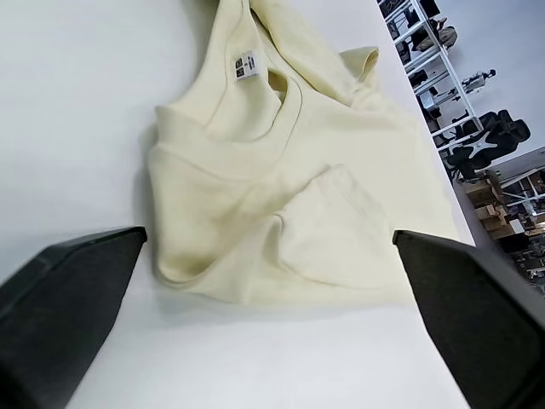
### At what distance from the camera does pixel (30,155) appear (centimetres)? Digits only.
8.7

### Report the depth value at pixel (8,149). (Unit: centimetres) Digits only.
8.3

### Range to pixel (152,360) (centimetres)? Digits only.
9.1

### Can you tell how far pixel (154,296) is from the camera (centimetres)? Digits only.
9.7

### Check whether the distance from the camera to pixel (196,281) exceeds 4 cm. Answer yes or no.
yes

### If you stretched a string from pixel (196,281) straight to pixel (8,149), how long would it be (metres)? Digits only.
0.076

